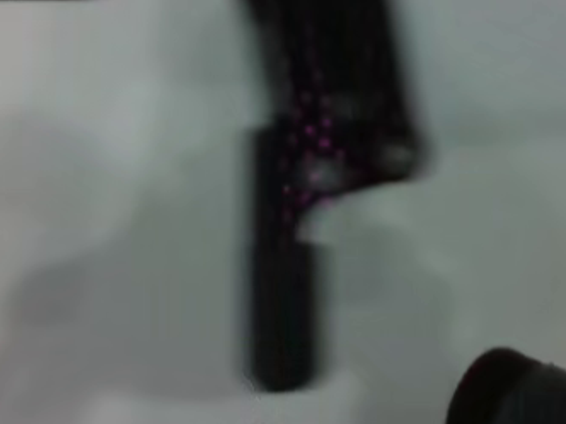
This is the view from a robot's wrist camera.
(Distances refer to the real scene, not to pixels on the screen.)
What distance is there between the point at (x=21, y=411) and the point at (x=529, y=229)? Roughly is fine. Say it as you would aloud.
One hundred twenty-four millimetres.
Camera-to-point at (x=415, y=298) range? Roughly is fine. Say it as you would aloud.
Two hundred forty millimetres.
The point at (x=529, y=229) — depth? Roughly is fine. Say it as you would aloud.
Two hundred fifty millimetres.
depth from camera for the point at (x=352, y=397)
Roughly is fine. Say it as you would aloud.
Two hundred twenty-seven millimetres.
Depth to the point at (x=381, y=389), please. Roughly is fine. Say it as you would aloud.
Two hundred twenty-eight millimetres.
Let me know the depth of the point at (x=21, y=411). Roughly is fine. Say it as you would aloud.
Two hundred twenty-one millimetres.
